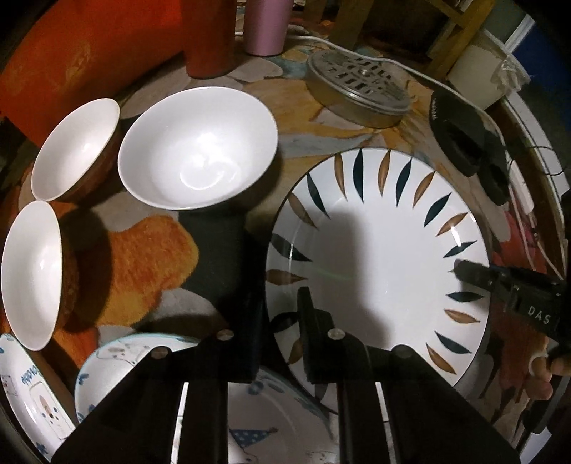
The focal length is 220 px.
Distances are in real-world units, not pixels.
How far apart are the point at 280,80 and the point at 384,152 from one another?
0.536 feet

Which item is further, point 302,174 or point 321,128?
point 321,128

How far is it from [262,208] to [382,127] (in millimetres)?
178

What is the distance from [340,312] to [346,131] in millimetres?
177

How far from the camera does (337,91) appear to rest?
0.597 feet

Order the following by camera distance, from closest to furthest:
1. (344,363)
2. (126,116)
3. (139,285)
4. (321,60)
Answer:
(344,363) < (139,285) < (126,116) < (321,60)

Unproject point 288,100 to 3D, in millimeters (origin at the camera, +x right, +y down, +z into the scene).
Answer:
(5, -150, 207)

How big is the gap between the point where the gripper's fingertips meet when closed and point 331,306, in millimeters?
33

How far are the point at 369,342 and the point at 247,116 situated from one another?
183mm

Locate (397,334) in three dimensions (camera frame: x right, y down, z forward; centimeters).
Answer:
(8.4, 7.2, 13.8)

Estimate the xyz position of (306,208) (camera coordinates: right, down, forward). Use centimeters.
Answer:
(1.4, -1.8, 13.8)

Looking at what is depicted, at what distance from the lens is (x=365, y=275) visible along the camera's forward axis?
148 millimetres

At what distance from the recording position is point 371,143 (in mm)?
208

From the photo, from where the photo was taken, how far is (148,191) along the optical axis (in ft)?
0.40

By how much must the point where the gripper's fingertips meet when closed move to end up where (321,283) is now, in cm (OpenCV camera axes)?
(2.4, -0.5, 0.9)

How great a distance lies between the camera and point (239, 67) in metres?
0.22

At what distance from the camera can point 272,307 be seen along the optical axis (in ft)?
0.36

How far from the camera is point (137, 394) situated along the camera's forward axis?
1.80 inches

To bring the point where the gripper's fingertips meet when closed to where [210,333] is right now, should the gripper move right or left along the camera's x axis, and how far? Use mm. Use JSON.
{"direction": "left", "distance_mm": 51}

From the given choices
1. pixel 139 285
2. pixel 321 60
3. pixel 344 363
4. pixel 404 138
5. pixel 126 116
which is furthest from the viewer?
pixel 404 138

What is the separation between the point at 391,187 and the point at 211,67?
236 millimetres

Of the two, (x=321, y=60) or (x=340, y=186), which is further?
(x=321, y=60)

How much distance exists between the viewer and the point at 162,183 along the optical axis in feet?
0.47

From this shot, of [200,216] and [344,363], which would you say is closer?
[344,363]

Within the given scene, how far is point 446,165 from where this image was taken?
9.03 inches

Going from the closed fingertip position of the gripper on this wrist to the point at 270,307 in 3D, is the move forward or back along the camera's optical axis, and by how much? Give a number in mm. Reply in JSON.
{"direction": "back", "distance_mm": 21}

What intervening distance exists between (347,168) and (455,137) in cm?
24.9
